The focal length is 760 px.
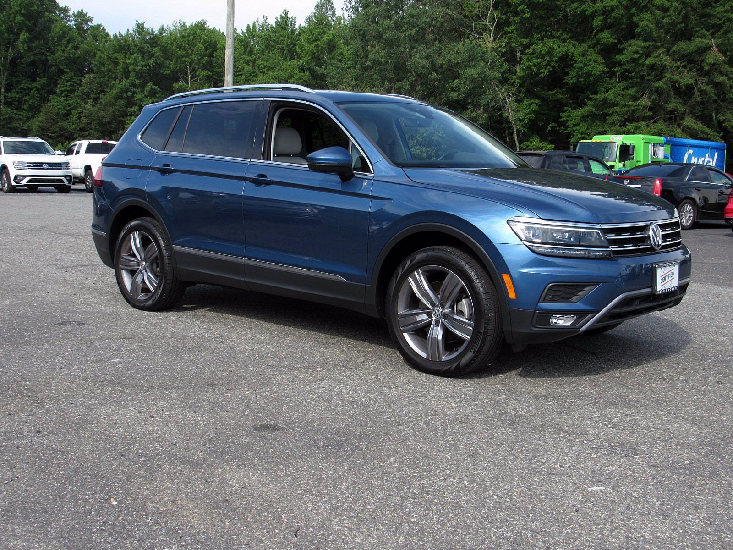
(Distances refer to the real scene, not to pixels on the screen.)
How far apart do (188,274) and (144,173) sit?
1.02 m

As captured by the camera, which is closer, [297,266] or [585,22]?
[297,266]

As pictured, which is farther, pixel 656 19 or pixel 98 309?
pixel 656 19

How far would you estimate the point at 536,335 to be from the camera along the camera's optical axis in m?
4.40

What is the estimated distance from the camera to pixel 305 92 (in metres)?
5.66

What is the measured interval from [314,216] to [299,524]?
8.97ft

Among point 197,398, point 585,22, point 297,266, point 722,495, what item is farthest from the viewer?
point 585,22

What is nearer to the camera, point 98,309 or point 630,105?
point 98,309

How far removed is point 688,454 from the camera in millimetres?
3568

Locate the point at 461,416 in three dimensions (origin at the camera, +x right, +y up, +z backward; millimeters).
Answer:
(503, -750, -4039)

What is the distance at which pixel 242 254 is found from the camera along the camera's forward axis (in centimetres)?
572

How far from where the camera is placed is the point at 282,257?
215 inches

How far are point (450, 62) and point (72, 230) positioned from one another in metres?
33.1

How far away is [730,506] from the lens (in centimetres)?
304

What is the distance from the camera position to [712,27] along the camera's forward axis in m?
40.7

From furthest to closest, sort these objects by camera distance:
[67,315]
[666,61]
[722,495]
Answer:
[666,61]
[67,315]
[722,495]

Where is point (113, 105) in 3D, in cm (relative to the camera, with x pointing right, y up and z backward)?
(-2224, 1494, -6725)

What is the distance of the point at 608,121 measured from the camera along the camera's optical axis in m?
41.4

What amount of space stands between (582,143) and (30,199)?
18.2m

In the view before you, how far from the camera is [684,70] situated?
129 ft

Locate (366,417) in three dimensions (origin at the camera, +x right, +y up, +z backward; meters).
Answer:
(0.00, -0.75, -4.01)

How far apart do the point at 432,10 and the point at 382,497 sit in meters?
43.9

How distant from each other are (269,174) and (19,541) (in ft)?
10.9
